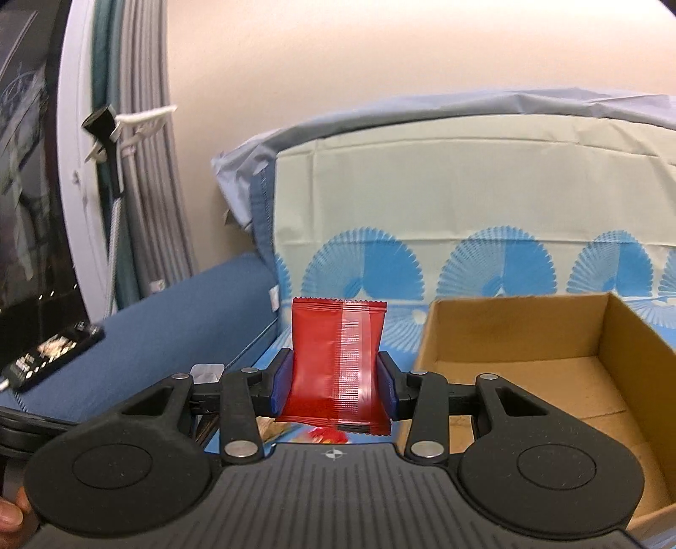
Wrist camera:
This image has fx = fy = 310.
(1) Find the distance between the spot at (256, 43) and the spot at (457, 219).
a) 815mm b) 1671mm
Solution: a
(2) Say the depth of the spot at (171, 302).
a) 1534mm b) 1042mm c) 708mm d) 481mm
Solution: d
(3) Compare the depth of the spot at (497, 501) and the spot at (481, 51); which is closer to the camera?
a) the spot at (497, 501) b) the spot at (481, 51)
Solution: a
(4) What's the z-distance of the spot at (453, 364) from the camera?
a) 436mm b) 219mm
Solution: a
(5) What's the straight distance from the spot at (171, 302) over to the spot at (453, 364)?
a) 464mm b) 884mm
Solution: a
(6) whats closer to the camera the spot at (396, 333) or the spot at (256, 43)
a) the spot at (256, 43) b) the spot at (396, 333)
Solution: b
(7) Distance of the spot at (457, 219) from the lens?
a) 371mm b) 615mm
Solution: b
